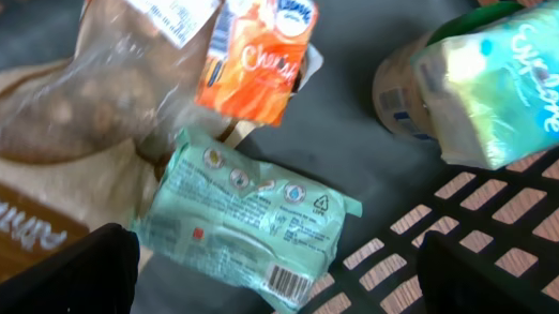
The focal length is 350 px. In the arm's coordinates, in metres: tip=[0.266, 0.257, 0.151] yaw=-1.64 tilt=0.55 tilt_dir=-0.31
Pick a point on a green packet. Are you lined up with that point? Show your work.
Green packet: pixel (251, 212)
Going straight down, the gripper lands at: (246, 195)
Offset right in the image ≈ 0.003 m
Offset up in the image ≈ -0.010 m
Image right, in the arm's axes = (cos(yaw), sin(yaw)) = (cos(-1.64), sin(-1.64)) = (-0.069, -0.998)
Image up, in the arm's axes = (-sin(yaw), cos(yaw)) = (0.998, -0.069)
Move = offset right × image right + offset up × image up = 0.003 × (-0.069, -0.998) + (-0.010) × (0.998, -0.069) = (-0.010, -0.002) m
Target = tip + move = (0.266, 0.257) + (-0.010, -0.002) = (0.256, 0.255) m
Length of the move = √((-0.010)² + (-0.002)²) = 0.010 m
Lined up (within 0.02 m)? 0.010 < 0.02, so yes
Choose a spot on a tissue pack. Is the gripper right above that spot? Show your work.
Tissue pack: pixel (514, 78)
Going straight down, the gripper lands at: (246, 195)
Offset right in the image ≈ 0.095 m
Offset up in the image ≈ 0.054 m
Image right, in the arm's axes = (cos(yaw), sin(yaw)) = (cos(-1.64), sin(-1.64)) = (-0.069, -0.998)
Image up, in the arm's axes = (-sin(yaw), cos(yaw)) = (0.998, -0.069)
Move = offset right × image right + offset up × image up = 0.095 × (-0.069, -0.998) + 0.054 × (0.998, -0.069) = (0.047, -0.099) m
Target = tip + move = (0.266, 0.257) + (0.047, -0.099) = (0.313, 0.158) m
Length of the move = √(0.047² + (-0.099)²) = 0.110 m
Lined up (within 0.02 m)? 0.110 ≥ 0.02, so no
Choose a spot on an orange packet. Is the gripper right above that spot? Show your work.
Orange packet: pixel (256, 56)
Going straight down, the gripper lands at: (246, 195)
Offset right in the image ≈ 0.003 m
Offset up in the image ≈ 0.073 m
Image right, in the arm's axes = (cos(yaw), sin(yaw)) = (cos(-1.64), sin(-1.64)) = (-0.069, -0.998)
Image up, in the arm's axes = (-sin(yaw), cos(yaw)) = (0.998, -0.069)
Move = offset right × image right + offset up × image up = 0.003 × (-0.069, -0.998) + 0.073 × (0.998, -0.069) = (0.073, -0.008) m
Target = tip + move = (0.266, 0.257) + (0.073, -0.008) = (0.339, 0.249) m
Length of the move = √(0.073² + (-0.008)²) = 0.073 m
Lined up (within 0.02 m)? 0.073 ≥ 0.02, so no
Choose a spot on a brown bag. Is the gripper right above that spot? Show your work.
Brown bag: pixel (48, 132)
Going straight down, the gripper lands at: (246, 195)
Offset right in the image ≈ -0.102 m
Offset up in the image ≈ 0.034 m
Image right, in the arm's axes = (cos(yaw), sin(yaw)) = (cos(-1.64), sin(-1.64)) = (-0.069, -0.998)
Image up, in the arm's axes = (-sin(yaw), cos(yaw)) = (0.998, -0.069)
Move = offset right × image right + offset up × image up = -0.102 × (-0.069, -0.998) + 0.034 × (0.998, -0.069) = (0.041, 0.099) m
Target = tip + move = (0.266, 0.257) + (0.041, 0.099) = (0.307, 0.356) m
Length of the move = √(0.041² + 0.099²) = 0.107 m
Lined up (within 0.02 m)? 0.107 ≥ 0.02, so no
